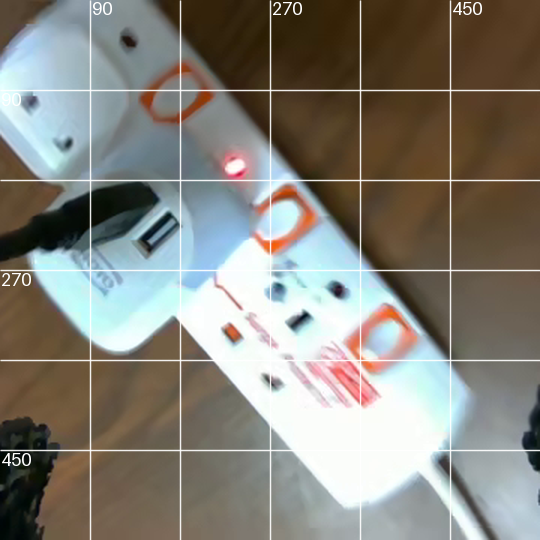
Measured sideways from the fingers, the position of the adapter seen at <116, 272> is 4 centimeters to the left.
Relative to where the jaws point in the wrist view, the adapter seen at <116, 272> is 1 centimeter up.
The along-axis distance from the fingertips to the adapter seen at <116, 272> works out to 6 centimeters.
